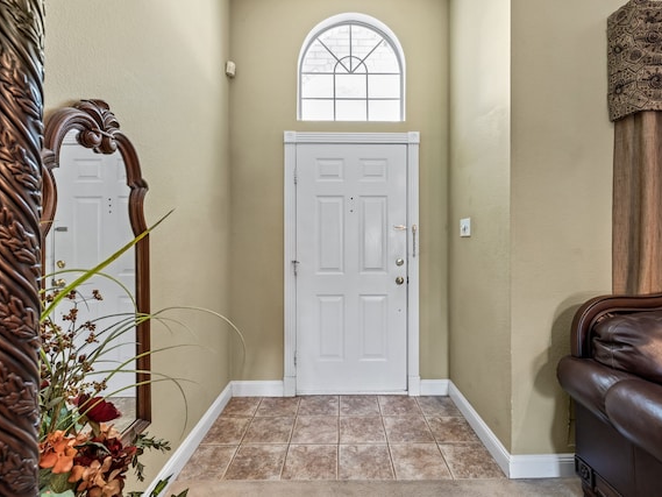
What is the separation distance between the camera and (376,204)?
2.81 metres

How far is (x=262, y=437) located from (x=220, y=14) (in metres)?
2.94

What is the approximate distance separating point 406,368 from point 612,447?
1516mm

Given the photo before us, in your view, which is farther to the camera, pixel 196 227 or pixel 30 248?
pixel 196 227

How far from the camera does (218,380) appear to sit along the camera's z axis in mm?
2548

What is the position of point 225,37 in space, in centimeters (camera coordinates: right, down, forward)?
(-80, -161, 274)

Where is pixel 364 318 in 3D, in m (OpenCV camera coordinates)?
(0.28, 0.56, 2.83)

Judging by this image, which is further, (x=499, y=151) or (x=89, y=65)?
(x=499, y=151)

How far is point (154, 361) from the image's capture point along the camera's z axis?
1.66 m

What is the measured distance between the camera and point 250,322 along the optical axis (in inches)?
112

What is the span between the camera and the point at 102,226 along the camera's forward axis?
4.29 ft

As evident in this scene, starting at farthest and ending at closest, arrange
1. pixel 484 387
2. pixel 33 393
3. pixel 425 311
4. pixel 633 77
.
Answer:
pixel 425 311 → pixel 484 387 → pixel 633 77 → pixel 33 393

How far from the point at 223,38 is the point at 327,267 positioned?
1.91m

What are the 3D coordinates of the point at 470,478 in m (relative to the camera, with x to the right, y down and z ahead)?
(0.71, 1.17, 1.77)

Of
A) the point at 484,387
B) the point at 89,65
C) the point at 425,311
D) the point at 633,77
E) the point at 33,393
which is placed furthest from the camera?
the point at 425,311

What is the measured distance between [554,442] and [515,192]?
4.24ft

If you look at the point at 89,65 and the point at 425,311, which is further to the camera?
the point at 425,311

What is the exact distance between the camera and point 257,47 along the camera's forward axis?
112 inches

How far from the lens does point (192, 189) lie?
214 centimetres

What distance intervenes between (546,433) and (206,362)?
198 cm

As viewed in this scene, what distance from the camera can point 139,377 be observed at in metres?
1.51

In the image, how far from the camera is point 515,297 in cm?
176

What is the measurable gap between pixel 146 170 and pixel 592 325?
2155mm
